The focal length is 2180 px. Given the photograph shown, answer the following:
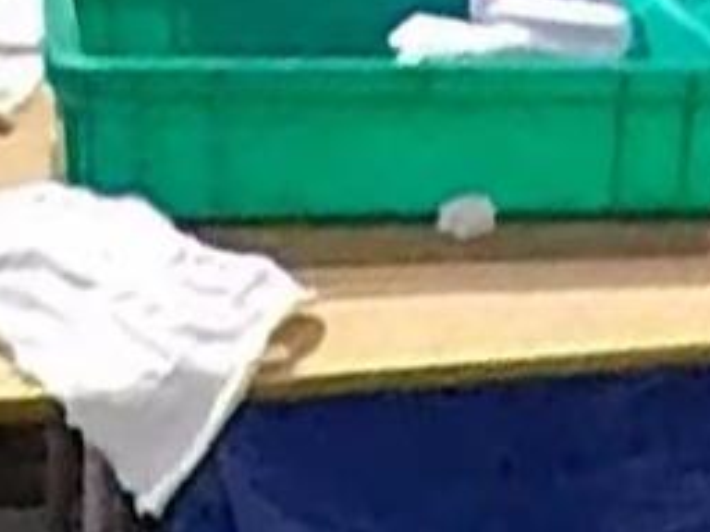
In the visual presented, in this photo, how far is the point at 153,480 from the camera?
83.2 centimetres

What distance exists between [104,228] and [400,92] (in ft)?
0.593

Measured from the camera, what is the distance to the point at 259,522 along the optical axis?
1132 millimetres

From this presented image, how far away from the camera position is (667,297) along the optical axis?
92.6 cm

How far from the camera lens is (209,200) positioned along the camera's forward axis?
1.051 metres

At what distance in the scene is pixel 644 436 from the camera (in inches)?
37.98

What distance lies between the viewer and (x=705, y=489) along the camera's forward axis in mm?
1002

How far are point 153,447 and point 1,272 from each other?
11.1 cm

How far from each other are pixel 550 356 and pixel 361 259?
0.117 m

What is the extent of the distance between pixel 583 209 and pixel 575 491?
13.5 centimetres

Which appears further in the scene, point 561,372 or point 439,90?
point 439,90

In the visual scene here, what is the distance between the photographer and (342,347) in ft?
2.919

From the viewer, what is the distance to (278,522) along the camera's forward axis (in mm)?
1114

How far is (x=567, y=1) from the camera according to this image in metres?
1.140

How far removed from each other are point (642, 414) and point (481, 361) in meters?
0.089

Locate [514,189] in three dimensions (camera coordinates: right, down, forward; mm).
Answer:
(76, -36, 1032)

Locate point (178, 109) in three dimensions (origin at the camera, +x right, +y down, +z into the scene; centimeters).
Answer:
(-7.8, -7.0, 98.4)

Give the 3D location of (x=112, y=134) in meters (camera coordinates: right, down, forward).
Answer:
(-0.106, -0.058, 0.971)

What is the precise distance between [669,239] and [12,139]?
14.26 inches

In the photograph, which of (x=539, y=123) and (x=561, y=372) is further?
(x=539, y=123)
